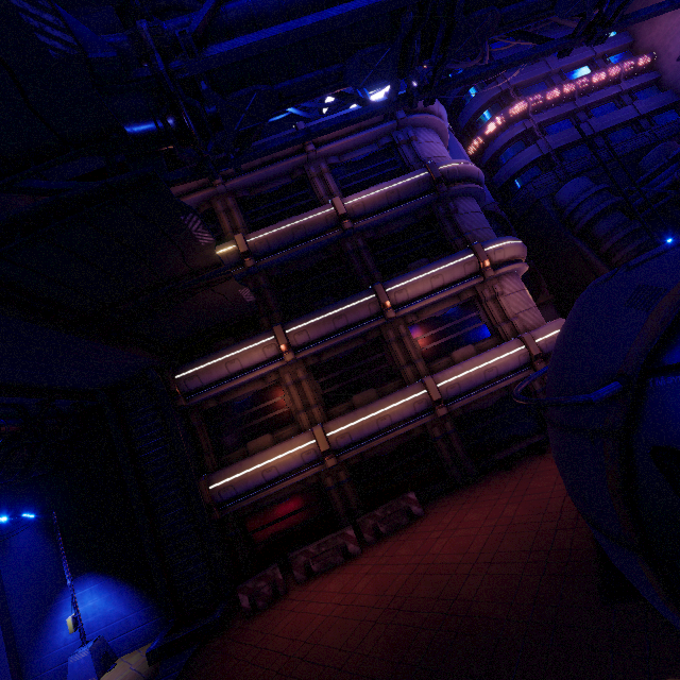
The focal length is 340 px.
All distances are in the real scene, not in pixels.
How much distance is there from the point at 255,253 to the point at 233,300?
4067 millimetres

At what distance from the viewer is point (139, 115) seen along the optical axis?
6438 millimetres

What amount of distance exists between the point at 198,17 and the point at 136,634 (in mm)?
18169

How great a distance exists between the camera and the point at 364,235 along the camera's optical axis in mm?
16812

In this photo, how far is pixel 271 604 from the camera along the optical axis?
37.1 ft

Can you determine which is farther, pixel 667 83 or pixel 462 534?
pixel 667 83

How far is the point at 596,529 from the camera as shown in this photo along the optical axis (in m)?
5.20

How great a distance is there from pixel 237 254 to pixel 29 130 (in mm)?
10830

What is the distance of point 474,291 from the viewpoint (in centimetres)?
1627

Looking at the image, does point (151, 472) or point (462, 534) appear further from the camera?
point (151, 472)

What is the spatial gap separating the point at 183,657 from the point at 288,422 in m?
8.06

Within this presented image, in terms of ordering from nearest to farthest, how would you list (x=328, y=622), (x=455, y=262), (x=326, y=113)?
1. (x=328, y=622)
2. (x=455, y=262)
3. (x=326, y=113)

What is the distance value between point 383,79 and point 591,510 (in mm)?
8819

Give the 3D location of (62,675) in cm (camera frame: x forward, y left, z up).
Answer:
(1218, 995, -1201)

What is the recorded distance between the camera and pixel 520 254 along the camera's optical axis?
1673 centimetres

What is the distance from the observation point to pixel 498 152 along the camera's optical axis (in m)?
33.2

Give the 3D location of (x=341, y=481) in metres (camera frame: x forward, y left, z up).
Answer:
(14.19, -0.07, -5.92)

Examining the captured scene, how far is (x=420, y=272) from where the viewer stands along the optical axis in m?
15.5

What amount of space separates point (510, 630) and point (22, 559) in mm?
16882

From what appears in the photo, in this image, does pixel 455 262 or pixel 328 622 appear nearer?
pixel 328 622

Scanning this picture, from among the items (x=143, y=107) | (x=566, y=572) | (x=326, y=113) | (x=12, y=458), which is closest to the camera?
(x=143, y=107)

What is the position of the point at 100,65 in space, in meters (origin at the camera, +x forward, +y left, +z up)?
(4.97, 3.50, 4.01)

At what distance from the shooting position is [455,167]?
16.7 metres
